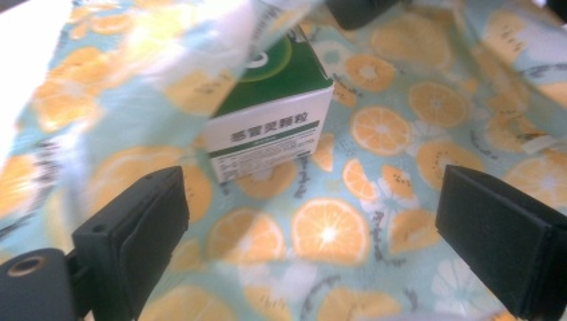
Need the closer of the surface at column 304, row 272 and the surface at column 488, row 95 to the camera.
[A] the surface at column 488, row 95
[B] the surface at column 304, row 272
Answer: B
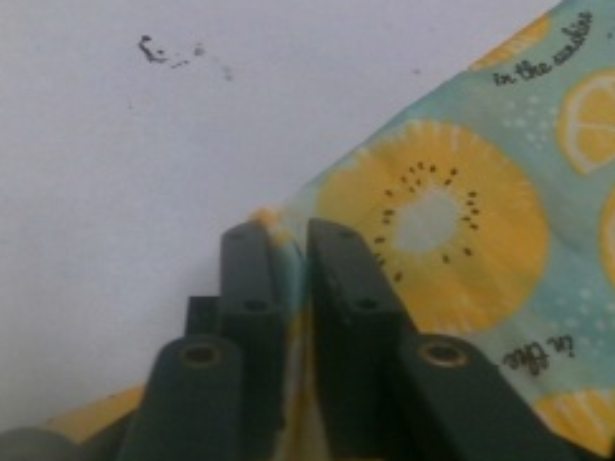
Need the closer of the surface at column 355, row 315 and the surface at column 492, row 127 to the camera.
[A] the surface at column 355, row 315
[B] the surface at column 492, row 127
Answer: A
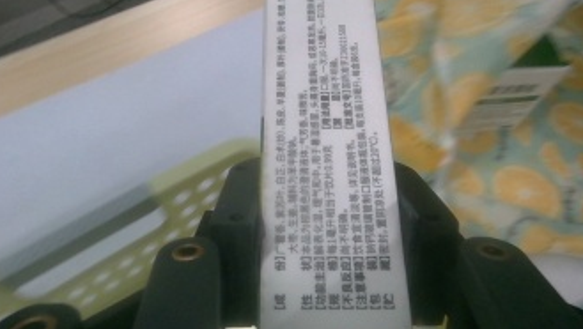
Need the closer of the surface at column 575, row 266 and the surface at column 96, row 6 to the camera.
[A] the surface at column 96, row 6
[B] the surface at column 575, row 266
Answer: B
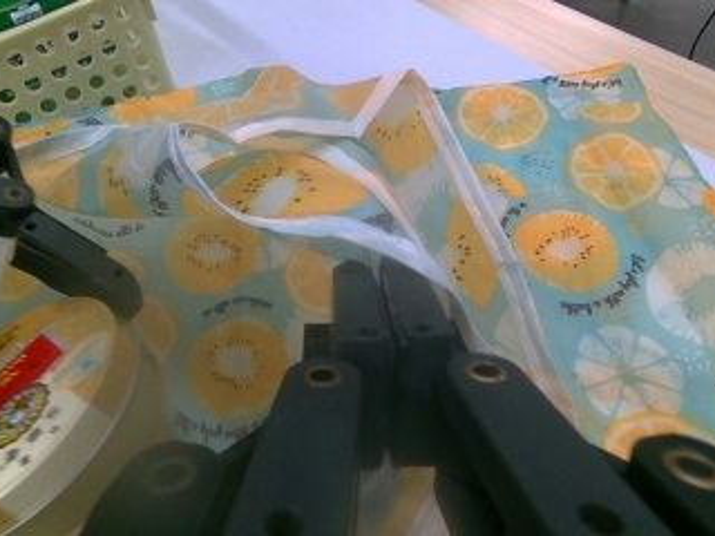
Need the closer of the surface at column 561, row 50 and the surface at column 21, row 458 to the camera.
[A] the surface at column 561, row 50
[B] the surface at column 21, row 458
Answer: B
